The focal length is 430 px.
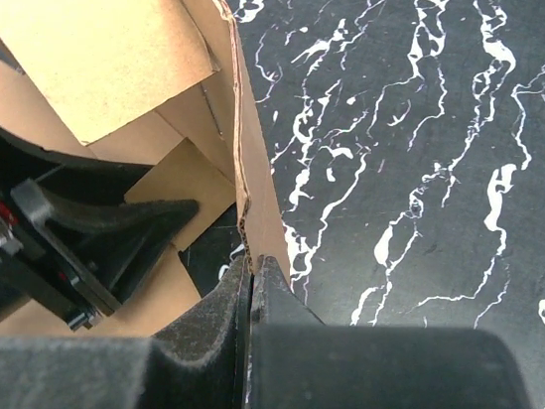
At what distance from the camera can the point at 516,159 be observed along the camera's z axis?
0.29m

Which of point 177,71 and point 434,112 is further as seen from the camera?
point 434,112

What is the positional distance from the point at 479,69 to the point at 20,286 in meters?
0.33

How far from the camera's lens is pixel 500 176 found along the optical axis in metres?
0.28

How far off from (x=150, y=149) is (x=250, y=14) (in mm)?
171

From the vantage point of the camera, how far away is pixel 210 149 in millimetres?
275

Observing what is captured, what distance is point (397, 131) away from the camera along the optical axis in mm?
312

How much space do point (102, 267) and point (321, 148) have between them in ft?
0.56

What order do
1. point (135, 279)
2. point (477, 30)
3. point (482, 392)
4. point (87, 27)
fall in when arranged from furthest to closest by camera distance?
1. point (477, 30)
2. point (135, 279)
3. point (87, 27)
4. point (482, 392)

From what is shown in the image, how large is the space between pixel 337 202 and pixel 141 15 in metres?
0.17

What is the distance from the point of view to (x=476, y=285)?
254mm

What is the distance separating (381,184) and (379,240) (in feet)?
0.14

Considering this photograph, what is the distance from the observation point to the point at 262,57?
368 millimetres

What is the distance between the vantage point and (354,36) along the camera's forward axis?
1.190ft

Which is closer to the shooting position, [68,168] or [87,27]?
[87,27]

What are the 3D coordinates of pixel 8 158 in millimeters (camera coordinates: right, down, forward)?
(-130, -23, 213)

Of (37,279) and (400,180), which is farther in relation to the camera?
(400,180)

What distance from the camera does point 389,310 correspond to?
255mm

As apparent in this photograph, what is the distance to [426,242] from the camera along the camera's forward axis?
0.27 metres

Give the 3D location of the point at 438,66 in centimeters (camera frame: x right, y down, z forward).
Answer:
(12.9, -10.8, 33.5)

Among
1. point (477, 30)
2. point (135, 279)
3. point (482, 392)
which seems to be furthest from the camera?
point (477, 30)

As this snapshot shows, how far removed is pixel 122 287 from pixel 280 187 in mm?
124

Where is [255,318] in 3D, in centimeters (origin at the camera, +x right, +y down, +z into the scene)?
(-0.3, 2.4, 9.0)
